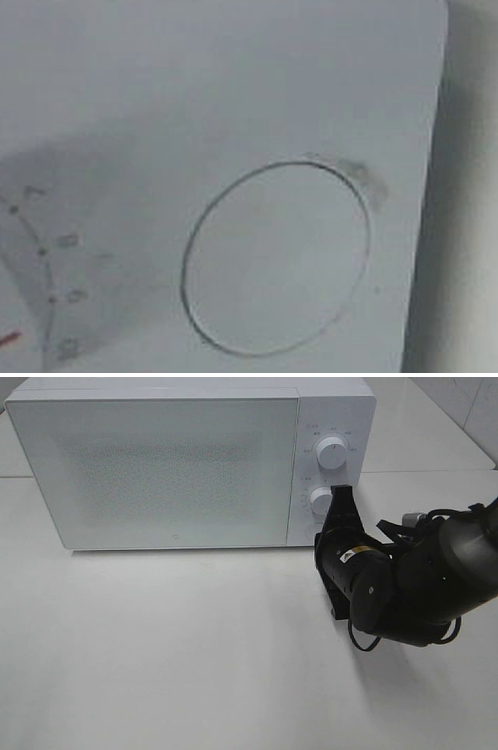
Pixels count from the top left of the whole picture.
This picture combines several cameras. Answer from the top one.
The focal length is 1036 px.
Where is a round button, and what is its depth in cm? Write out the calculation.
Location: (275, 258)
Endpoints: (188, 318), (365, 199)
Apparent size = √((365 − 188)² + (318 − 199)²) = 213 px
Actual size ≈ 3.8 cm
Distance = focal length × actual size ÷ apparent size = 1036 × 3.8 ÷ 213 = 18.5 cm
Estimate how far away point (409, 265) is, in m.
0.200
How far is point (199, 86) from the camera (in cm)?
16.5
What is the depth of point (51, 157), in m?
0.158
